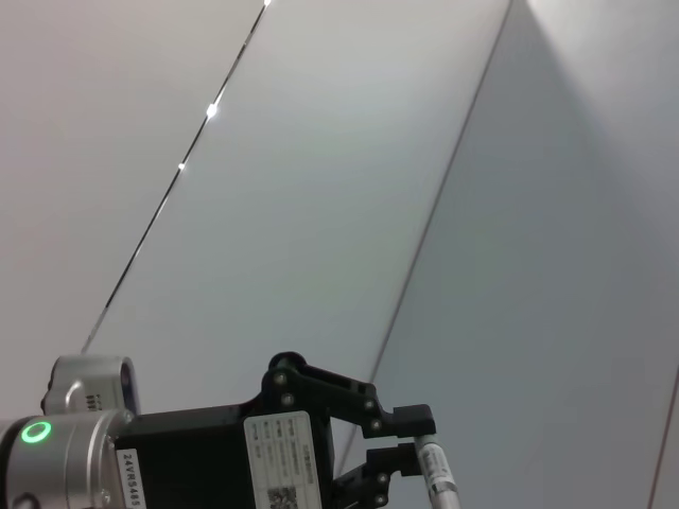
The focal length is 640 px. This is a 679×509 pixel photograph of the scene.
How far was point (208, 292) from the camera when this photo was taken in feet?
2.564

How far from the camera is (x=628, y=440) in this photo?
22.06 inches

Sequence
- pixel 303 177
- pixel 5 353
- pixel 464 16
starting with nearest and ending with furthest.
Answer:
pixel 5 353 < pixel 303 177 < pixel 464 16

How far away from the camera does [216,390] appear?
2.538ft

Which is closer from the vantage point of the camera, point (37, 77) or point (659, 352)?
point (659, 352)

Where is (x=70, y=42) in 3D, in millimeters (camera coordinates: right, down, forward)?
(-311, -240, 731)

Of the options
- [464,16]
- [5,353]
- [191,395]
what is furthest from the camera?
[464,16]

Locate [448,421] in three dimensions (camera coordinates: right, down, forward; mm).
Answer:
(114, 186, 724)

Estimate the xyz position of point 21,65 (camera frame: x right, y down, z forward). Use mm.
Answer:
(-350, -206, 699)

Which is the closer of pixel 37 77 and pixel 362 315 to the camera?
pixel 37 77

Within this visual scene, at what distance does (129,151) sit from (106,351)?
231 millimetres

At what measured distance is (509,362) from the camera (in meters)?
0.698

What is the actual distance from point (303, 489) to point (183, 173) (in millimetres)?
616

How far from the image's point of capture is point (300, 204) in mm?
861

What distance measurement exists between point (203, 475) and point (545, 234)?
1.960ft

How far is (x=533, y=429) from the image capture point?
0.635 meters

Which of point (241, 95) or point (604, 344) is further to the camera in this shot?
point (241, 95)

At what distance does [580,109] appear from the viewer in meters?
0.803

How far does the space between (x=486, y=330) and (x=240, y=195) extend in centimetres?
34.7

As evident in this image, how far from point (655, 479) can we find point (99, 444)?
0.467 m

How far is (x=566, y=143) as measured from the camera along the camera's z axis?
2.609 feet

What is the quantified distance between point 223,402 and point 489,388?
1.031 ft

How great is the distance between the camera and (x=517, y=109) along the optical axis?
904 mm
